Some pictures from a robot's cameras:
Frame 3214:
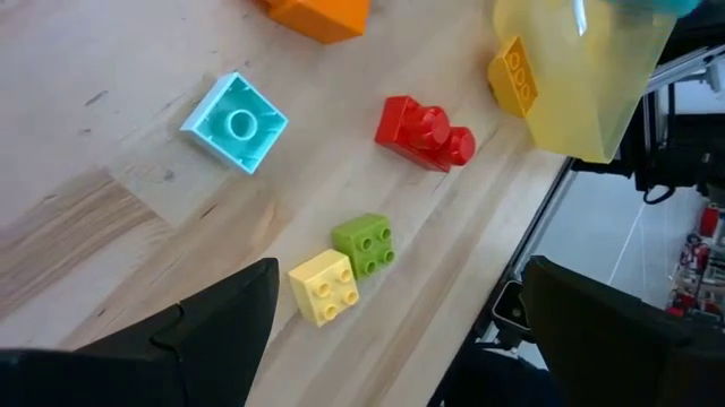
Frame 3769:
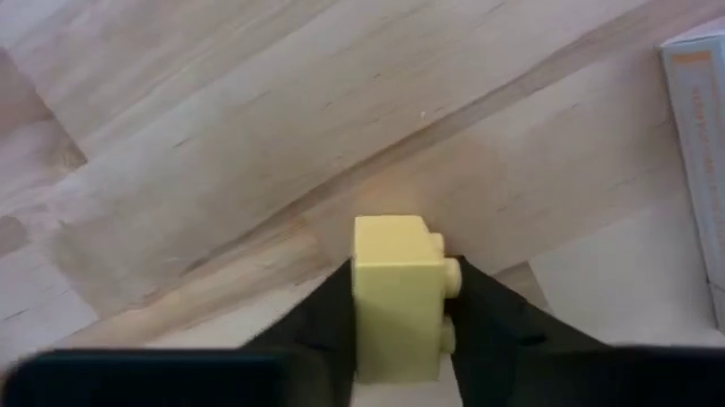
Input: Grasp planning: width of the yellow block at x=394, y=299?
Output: around 2.1 centimeters
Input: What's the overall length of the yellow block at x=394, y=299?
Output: around 4.3 centimeters
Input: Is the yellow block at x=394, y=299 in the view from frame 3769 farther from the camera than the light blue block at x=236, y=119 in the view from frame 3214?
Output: no
